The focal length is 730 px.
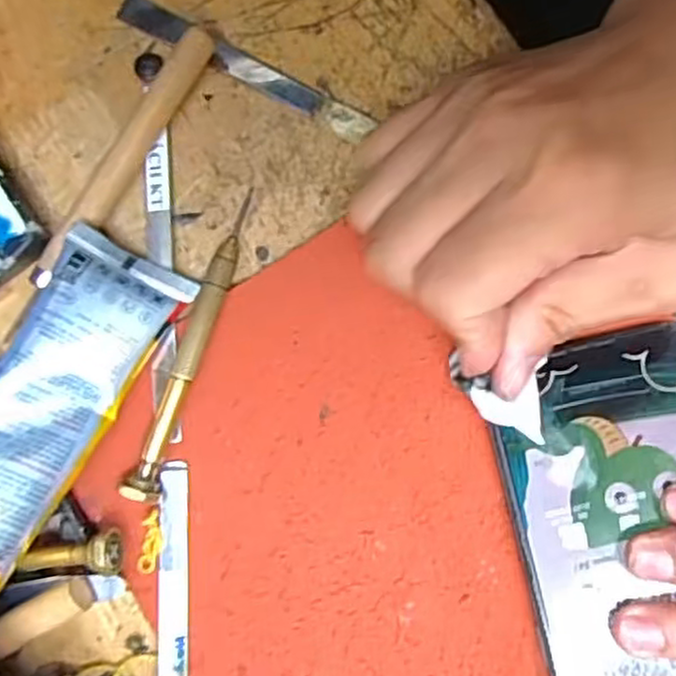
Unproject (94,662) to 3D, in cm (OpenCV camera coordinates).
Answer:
(-8.1, 10.8, 24.8)

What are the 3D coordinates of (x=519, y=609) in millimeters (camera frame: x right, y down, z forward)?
(59, 89, 238)

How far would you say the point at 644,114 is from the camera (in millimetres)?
183

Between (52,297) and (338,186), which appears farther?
(338,186)

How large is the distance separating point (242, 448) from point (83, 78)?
14.9 cm

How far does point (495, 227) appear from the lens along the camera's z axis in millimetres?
186

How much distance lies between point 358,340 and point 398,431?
3.4 cm

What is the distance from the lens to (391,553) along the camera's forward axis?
0.243 metres

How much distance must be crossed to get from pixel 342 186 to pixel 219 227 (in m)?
0.047

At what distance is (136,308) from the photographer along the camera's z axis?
0.246 m

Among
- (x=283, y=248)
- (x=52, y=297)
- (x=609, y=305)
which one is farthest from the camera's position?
(x=283, y=248)

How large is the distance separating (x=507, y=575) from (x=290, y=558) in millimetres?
72

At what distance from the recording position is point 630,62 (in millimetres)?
199

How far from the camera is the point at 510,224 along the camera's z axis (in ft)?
0.604

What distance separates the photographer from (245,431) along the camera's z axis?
252mm

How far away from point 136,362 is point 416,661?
0.441ft

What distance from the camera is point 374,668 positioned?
0.784 ft

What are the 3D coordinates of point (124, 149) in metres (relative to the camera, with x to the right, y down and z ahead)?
(-0.074, -0.066, 0.260)

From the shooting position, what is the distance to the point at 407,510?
0.244 metres

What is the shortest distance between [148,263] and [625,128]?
0.158m

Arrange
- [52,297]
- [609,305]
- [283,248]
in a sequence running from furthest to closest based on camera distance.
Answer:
[283,248], [52,297], [609,305]

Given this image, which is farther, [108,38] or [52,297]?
[108,38]

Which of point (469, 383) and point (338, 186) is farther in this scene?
point (338, 186)
